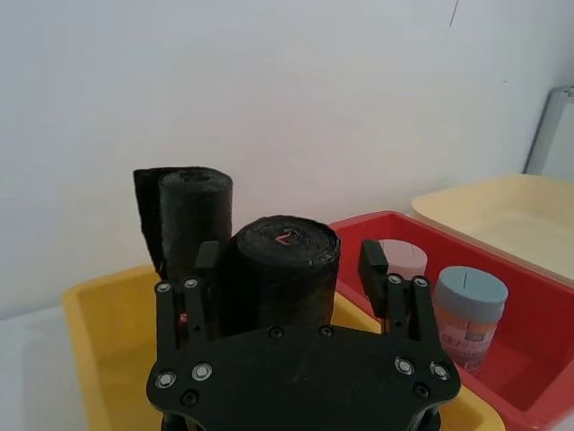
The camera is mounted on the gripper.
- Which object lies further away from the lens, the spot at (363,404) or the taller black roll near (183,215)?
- The taller black roll near (183,215)
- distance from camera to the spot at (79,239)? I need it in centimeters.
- 34.9 cm
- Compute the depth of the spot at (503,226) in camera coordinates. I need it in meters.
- 0.594 m
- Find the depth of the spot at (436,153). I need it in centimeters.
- 62.9 cm
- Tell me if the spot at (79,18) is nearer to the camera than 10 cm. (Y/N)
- N
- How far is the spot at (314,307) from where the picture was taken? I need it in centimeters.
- 15.1 cm
